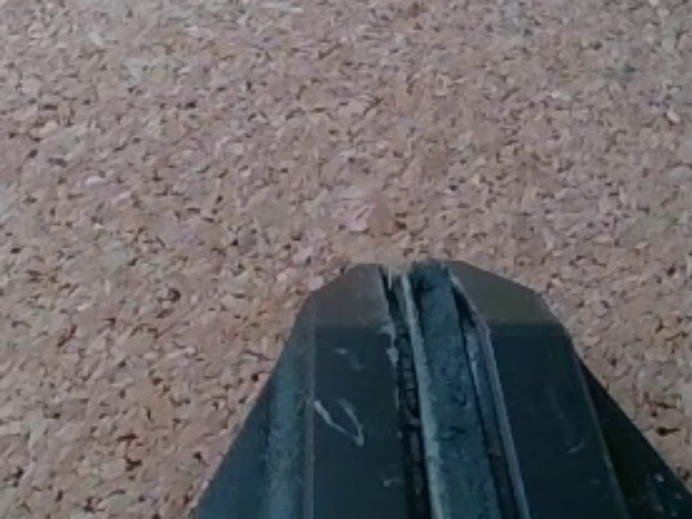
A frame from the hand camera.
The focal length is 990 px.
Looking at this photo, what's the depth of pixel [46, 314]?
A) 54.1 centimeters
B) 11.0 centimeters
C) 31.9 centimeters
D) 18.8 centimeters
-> B
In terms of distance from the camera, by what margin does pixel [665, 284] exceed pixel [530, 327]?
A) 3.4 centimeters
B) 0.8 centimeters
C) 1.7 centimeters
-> A
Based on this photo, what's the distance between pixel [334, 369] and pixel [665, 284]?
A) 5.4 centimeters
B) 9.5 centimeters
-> A
